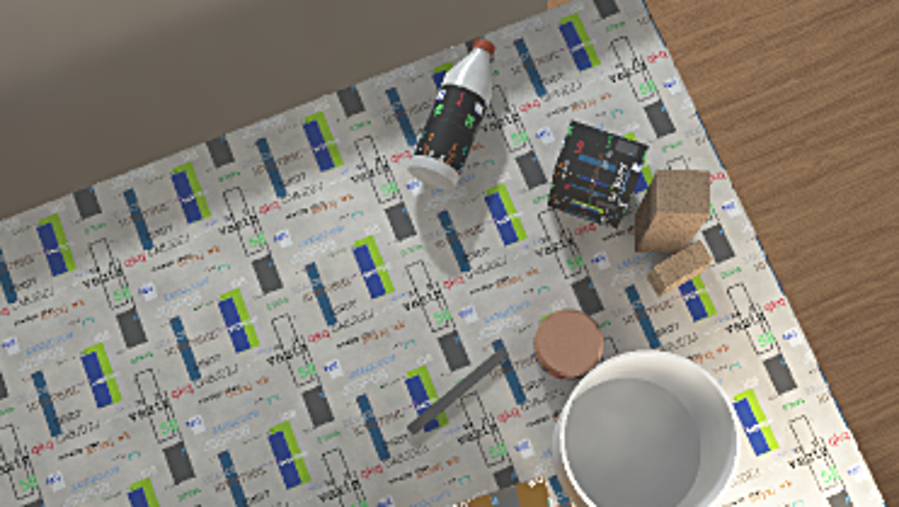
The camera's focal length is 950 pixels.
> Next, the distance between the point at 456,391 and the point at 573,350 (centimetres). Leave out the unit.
15.4
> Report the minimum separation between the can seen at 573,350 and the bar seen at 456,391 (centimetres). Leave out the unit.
3.2
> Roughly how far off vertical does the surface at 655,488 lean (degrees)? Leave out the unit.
90
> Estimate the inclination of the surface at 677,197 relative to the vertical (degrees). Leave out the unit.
90
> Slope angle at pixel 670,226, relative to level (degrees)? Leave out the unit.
90
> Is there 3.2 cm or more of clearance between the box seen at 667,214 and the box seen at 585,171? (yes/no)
no
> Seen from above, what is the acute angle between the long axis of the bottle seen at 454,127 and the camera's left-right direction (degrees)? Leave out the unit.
69
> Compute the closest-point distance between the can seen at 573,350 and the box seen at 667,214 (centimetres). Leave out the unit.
11.1
